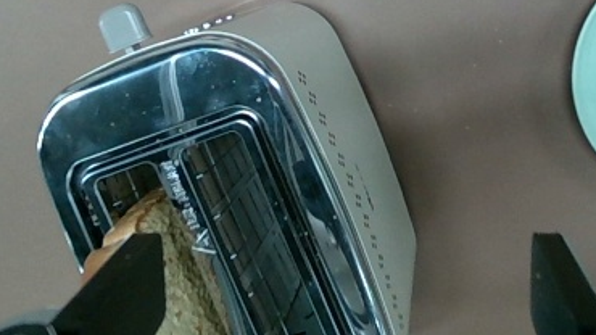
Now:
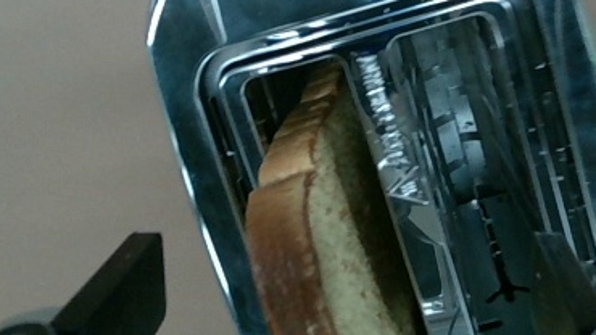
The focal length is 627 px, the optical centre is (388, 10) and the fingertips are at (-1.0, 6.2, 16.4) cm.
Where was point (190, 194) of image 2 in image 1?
[73, 253]
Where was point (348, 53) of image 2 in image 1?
[156, 160]
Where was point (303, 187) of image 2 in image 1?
[122, 248]
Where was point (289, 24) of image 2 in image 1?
[116, 145]
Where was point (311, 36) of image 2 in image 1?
[131, 151]
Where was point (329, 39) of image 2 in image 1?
[143, 152]
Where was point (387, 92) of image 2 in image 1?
[183, 182]
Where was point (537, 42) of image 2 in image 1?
[269, 148]
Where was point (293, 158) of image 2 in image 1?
[126, 228]
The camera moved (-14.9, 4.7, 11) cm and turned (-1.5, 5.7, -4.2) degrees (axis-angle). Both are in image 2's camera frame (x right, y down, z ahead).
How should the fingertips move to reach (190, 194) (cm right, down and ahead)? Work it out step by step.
In image 1: (73, 253)
Lens distortion: small
Corrected for the turn = (73, 253) rotated by (1.5, -5.7, 4.2) degrees = (-24, 221)
Parallax in x = -24 - 190 = -214 px
Pixels from centre = -24 - 388 = -412 px
Depth = (focal length * move right - pixels from centre * move ahead) / parallax = (627 * (-14.9) - (-412) * 11) / (-214) = (-9342.3 - (-4532)) / (-214) = -4810.3 / (-214) = 22.5 cm
Right of the camera = (x - centre x) * depth / focal length = (190 - 388) * 22.5 / 627 = -7.1 cm
Down from the camera = (y - centre y) * depth / focal length = (194 - 10) * 22.5 / 627 = 6.6 cm
From the fingertips = (right, down, depth) - fingertips = (-7.1, 6.6, 22.5) - (-1.0, 6.2, 16.4) = (-6.1, 0.4, 6.1) cm
If I closed now, would that point be between the fingertips? no
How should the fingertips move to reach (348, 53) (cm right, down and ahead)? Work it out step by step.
In image 1: (156, 160)
Lens distortion: small
Corrected for the turn = (156, 160) rotated by (1.5, -5.7, 4.2) degrees = (73, 129)
Parallax in x = 73 - 348 = -275 px
Pixels from centre = 73 - 388 = -315 px
Depth = (focal length * move right - pixels from centre * move ahead) / parallax = (627 * (-14.9) - (-315) * 11) / (-275) = (-9342.3 - (-3465)) / (-275) = -5877.3 / (-275) = 21.4 cm
Right of the camera = (x - centre x) * depth / focal length = (348 - 388) * 21.4 / 627 = -1.4 cm
Down from the camera = (y - centre y) * depth / focal length = (53 - 10) * 21.4 / 627 = 1.5 cm
From the fingertips = (right, down, depth) - fingertips = (-1.4, 1.5, 21.4) - (-1.0, 6.2, 16.4) = (-0.4, -4.7, 5.0) cm
If I closed now, would that point be between the fingertips? no
